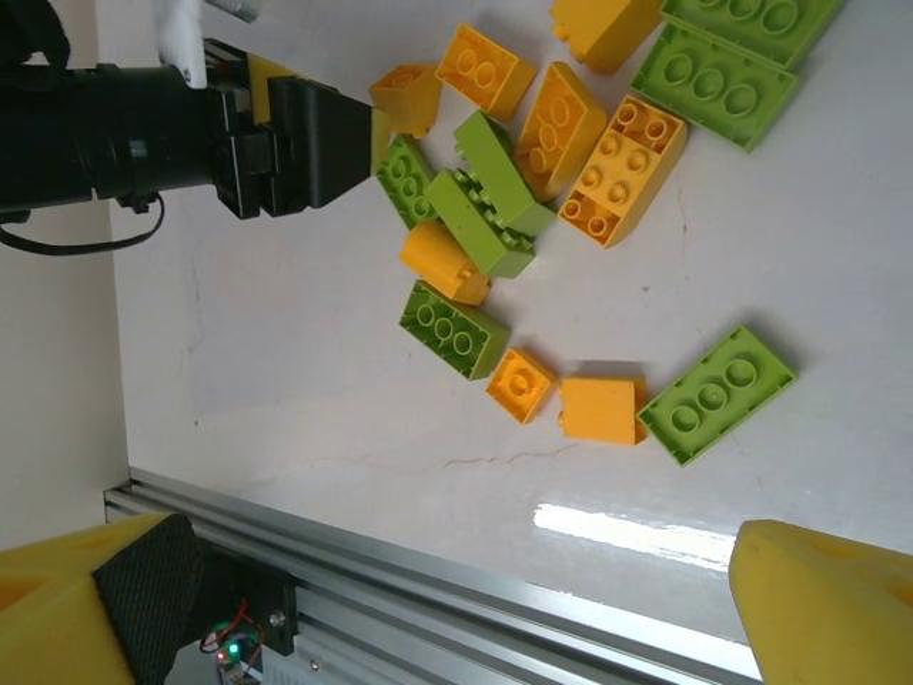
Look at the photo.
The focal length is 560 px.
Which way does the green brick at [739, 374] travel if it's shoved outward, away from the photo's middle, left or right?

right

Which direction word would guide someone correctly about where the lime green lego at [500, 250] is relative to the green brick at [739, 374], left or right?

left

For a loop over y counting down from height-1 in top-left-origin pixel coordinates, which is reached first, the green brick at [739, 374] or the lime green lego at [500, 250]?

the green brick

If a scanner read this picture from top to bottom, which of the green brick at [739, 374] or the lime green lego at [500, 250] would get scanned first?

the lime green lego

